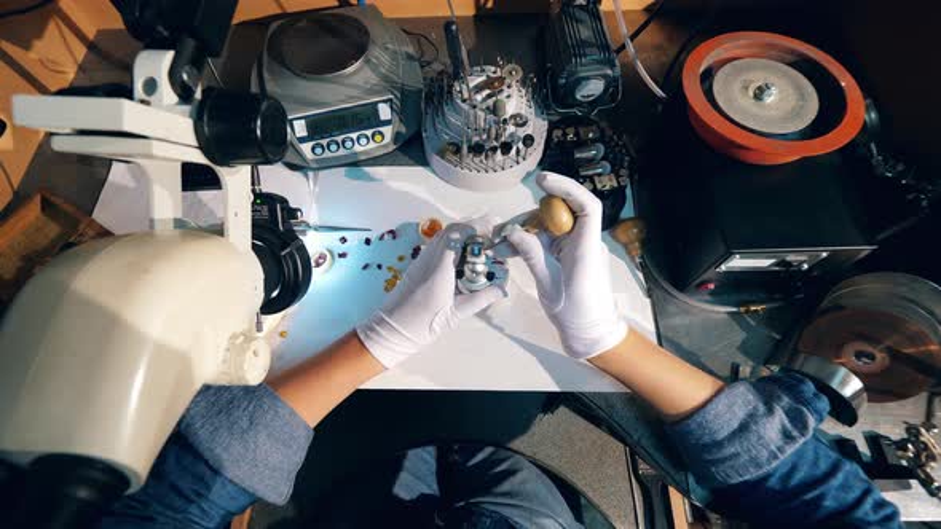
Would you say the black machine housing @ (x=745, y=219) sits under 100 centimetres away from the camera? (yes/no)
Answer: yes
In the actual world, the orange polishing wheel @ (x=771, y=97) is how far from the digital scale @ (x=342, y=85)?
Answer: 43.7 centimetres
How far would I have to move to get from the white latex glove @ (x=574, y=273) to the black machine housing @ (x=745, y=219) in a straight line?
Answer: 16.7 centimetres
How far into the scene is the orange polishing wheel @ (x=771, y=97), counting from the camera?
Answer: 58.2 centimetres
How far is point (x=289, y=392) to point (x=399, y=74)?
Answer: 37.4 centimetres
